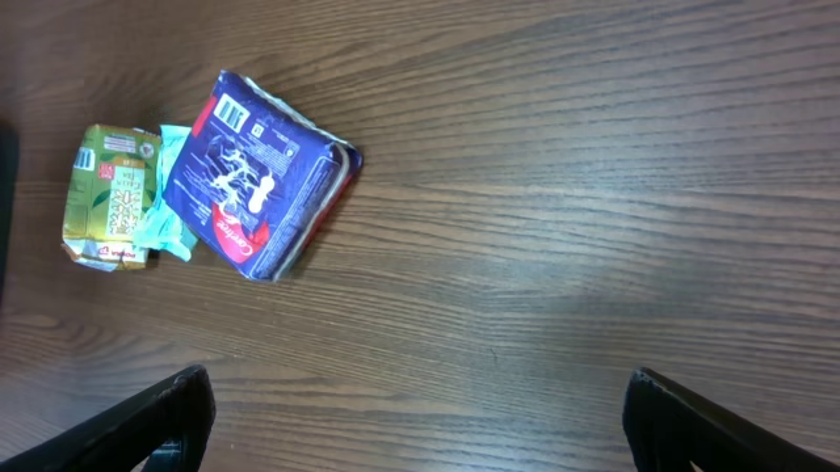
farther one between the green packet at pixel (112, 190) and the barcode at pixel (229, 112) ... The green packet
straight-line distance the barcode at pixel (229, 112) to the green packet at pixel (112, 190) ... 167 millimetres
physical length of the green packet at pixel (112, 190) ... 135 millimetres
